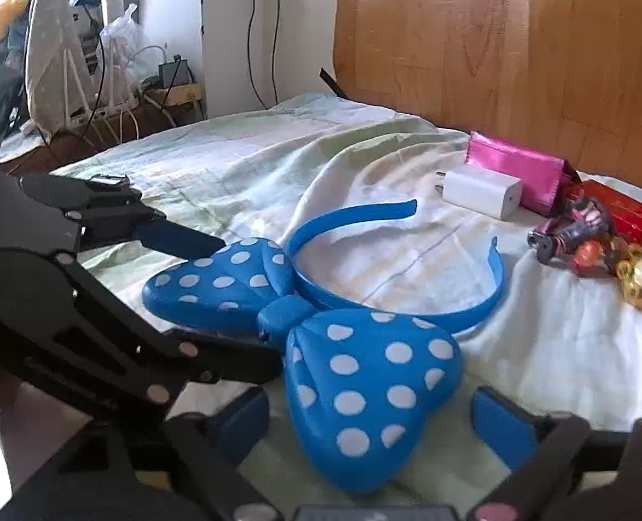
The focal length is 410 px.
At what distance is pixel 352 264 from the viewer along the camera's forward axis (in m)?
0.246

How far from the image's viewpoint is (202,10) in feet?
2.260

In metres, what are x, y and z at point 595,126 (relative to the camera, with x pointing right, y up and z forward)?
(0.326, 0.175, 0.396)

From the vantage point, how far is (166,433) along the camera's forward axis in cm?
7.9

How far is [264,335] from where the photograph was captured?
0.173 m

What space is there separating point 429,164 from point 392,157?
0.132ft

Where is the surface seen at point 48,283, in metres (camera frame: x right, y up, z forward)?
(-0.100, -0.005, 0.124)

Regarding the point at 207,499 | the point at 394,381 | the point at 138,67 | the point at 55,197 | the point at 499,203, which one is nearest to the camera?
the point at 207,499

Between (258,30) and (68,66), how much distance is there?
0.404 metres

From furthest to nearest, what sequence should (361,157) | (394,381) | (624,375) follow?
(361,157) → (624,375) → (394,381)

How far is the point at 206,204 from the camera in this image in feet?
1.078

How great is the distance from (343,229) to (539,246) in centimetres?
13.6

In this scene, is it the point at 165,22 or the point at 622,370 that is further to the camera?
the point at 165,22

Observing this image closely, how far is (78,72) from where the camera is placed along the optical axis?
2.128 feet

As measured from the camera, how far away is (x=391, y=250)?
259 mm

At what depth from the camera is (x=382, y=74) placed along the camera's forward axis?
61.4cm

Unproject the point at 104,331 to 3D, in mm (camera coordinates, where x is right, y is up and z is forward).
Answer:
(-79, -23, 131)

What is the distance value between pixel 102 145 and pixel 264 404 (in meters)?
0.753

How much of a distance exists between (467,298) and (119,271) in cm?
22.4

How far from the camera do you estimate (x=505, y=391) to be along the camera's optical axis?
0.150m

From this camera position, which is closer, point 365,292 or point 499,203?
point 365,292

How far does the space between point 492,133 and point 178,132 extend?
1.516 ft

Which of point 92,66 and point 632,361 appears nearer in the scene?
point 632,361
